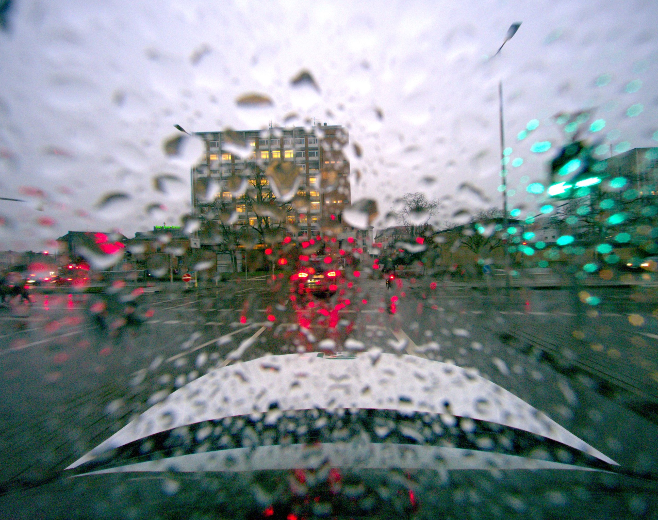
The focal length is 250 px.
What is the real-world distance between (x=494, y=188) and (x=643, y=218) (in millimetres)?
40010

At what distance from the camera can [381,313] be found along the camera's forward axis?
39.6 feet

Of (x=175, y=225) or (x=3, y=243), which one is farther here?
(x=3, y=243)

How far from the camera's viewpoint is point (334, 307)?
10557 millimetres

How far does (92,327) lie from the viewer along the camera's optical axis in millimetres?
2588

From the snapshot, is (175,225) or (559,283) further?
(175,225)

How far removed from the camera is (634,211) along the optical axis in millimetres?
30711

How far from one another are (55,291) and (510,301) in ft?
115

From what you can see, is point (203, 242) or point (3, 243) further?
point (3, 243)

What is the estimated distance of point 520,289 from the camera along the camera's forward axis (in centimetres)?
1190

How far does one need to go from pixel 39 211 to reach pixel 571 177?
23632 millimetres

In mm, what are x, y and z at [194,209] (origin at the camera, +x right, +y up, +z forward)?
(-10800, 3746, 19125)

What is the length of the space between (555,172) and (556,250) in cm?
5170

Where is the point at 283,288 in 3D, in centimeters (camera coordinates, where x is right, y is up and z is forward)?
(-211, -123, 1037)

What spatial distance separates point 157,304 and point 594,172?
20842mm

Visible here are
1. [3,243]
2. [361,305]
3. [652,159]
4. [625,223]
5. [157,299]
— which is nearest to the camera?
[652,159]

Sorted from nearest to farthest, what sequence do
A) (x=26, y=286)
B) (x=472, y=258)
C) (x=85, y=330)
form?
(x=85, y=330)
(x=26, y=286)
(x=472, y=258)

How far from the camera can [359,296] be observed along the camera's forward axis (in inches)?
420

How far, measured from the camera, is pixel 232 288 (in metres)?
18.8

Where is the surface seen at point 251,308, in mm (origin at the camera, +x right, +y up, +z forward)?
(-2836, -1705, 8524)

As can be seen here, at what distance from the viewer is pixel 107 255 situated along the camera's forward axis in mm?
44470

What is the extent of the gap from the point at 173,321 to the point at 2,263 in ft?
191

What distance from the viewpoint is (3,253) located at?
45652 millimetres
